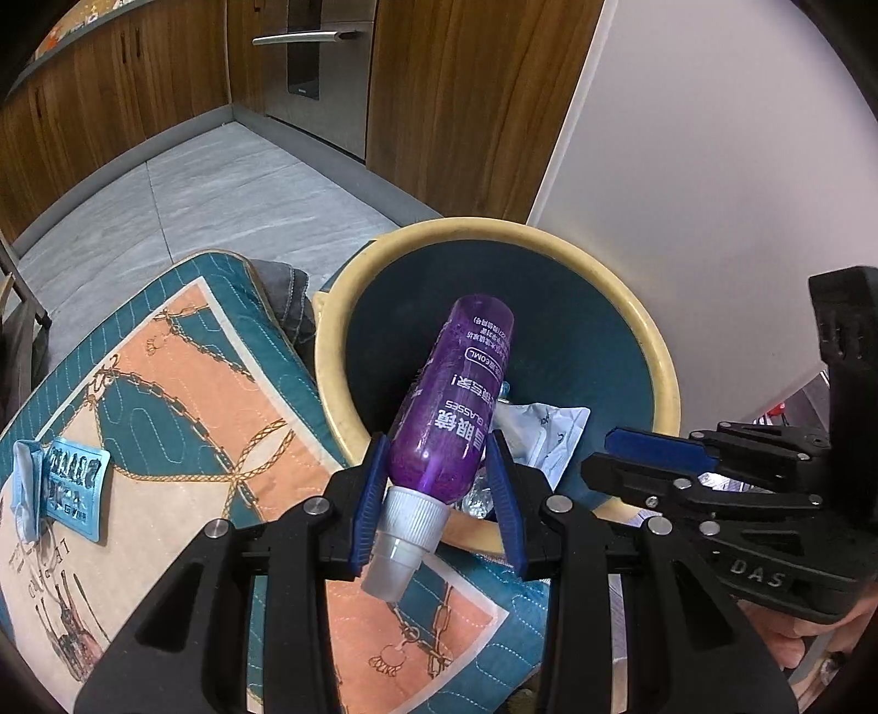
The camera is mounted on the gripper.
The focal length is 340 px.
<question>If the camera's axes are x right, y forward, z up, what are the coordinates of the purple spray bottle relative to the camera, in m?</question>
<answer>(0.003, 0.108, -0.019)</answer>
